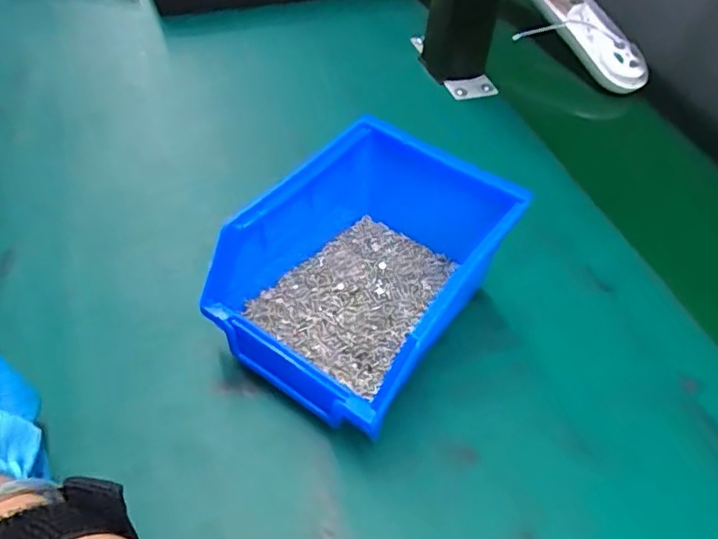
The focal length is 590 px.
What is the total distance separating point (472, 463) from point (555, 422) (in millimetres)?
49

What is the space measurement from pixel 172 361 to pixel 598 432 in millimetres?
220

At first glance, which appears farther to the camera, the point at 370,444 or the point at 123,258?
the point at 123,258

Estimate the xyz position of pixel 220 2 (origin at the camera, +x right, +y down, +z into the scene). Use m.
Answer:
(-0.136, -0.262, 0.580)

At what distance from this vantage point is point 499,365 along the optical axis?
12.48 inches

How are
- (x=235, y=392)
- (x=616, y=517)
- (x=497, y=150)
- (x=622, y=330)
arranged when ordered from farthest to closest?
(x=497, y=150)
(x=622, y=330)
(x=235, y=392)
(x=616, y=517)

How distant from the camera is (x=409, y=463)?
28.1 cm

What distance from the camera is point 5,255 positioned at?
1.165ft

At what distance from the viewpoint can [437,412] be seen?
11.71 inches

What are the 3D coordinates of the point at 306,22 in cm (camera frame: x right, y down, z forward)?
(-4.9, -23.3, 55.7)

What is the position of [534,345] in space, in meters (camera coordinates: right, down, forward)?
(0.098, 0.042, 0.329)

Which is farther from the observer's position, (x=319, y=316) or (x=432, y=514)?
(x=319, y=316)

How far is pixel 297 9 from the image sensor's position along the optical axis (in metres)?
0.59

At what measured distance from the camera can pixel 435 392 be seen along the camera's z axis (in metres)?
0.30

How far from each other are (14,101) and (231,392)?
328 mm

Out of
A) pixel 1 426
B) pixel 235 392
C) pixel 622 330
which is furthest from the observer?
pixel 622 330

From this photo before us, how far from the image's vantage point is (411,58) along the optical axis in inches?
21.52

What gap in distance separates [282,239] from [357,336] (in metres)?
0.06

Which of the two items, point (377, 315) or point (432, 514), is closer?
point (432, 514)

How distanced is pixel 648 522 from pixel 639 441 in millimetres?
40

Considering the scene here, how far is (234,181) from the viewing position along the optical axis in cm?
40.7

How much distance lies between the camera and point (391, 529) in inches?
10.33

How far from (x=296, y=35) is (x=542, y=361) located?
0.38 meters
